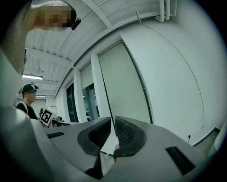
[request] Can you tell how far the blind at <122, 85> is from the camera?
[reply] around 1.02 m
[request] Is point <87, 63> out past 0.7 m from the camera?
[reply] yes
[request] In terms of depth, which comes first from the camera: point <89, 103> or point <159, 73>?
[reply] point <159, 73>
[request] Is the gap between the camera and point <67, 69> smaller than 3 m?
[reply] yes
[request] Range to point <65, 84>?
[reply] around 2.37 m
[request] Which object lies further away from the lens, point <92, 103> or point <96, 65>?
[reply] point <92, 103>
